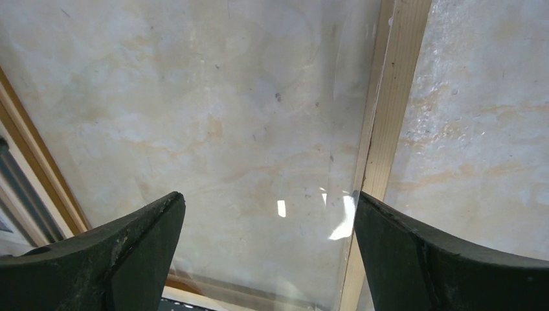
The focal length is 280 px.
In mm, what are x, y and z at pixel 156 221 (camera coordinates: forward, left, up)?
(113, 48, -26)

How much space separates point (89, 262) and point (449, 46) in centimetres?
17.6

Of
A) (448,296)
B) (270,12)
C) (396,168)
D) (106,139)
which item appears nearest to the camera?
(448,296)

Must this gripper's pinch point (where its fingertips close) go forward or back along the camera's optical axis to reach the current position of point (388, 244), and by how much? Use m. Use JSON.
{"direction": "back", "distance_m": 0.047}

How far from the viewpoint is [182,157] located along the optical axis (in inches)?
9.21

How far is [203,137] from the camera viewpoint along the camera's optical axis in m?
0.217

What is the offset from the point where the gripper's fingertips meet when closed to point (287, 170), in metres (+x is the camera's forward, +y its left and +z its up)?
(0.064, -0.013, 0.010)

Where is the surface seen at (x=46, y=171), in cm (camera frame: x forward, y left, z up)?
(29.4, 24.2, -1.5)

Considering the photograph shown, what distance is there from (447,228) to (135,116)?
254mm

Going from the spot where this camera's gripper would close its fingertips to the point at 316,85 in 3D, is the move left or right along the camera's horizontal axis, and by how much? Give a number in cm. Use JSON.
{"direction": "right", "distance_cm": 3.0}

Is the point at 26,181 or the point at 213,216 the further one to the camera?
the point at 26,181

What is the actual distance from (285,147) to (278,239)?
10.1cm

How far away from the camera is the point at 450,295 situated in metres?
0.067

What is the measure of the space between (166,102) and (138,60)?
33mm

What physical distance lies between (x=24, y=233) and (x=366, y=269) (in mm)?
483

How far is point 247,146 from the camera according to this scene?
21.0 cm

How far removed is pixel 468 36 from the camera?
5.41 inches

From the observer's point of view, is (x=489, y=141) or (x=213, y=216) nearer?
(x=489, y=141)

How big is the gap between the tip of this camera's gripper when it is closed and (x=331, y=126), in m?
0.068

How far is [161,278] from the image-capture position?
0.385ft

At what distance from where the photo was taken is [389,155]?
18.4 centimetres

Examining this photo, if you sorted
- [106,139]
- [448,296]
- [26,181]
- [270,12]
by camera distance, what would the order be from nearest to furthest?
[448,296], [270,12], [106,139], [26,181]

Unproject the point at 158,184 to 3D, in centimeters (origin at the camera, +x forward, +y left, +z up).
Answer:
(26.2, 10.9, -2.6)

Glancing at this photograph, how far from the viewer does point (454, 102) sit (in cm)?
15.6

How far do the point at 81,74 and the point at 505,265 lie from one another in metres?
0.267

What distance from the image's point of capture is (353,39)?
152mm
